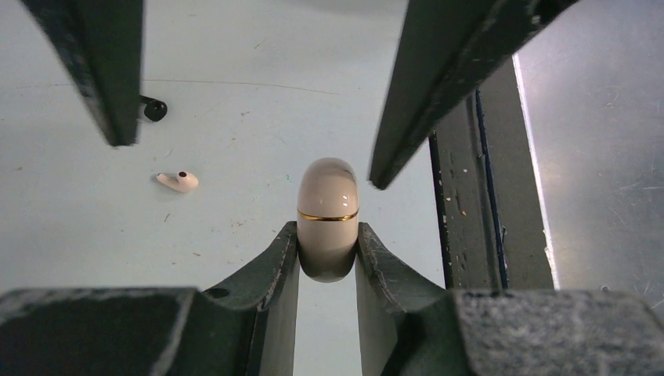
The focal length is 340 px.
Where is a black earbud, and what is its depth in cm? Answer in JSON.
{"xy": [155, 110], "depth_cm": 27.4}
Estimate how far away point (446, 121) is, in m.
0.355
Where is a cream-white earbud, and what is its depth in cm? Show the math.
Position in the image: (185, 182)
Endpoints: (159, 173), (196, 186)
Span in the image = √((196 − 159)² + (186 − 173)²) = 39 px
Actual span ≈ 3.1 cm
Depth = focal length × actual span ÷ span in the image = 340 × 3.1 ÷ 39 = 27.0 cm
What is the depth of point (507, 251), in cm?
33.7
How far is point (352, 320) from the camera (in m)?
0.285
